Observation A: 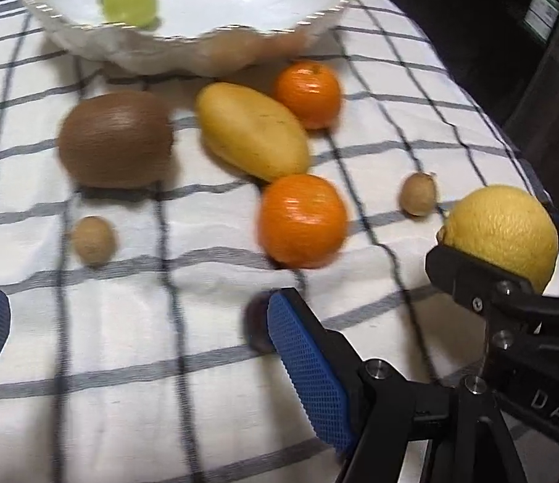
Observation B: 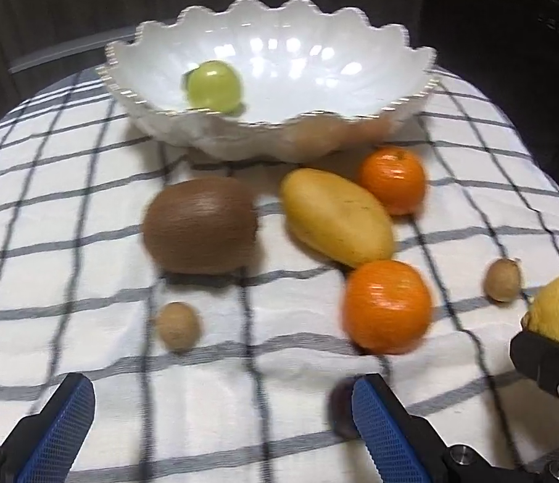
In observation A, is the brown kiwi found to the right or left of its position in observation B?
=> left
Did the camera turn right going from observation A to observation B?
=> no
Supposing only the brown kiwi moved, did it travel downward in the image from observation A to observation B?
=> yes
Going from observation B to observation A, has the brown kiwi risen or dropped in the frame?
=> risen
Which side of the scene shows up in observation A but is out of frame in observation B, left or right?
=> right
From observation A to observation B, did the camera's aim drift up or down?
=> up
